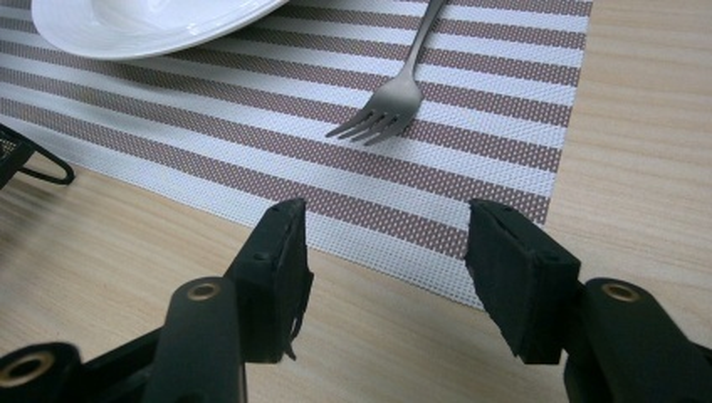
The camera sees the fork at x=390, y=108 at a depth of 0.17 m.
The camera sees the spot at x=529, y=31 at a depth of 0.18 m.
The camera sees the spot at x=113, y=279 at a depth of 0.16 m.
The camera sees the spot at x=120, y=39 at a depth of 0.18 m.
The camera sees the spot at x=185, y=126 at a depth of 0.19 m.
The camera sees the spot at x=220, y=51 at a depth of 0.22 m.
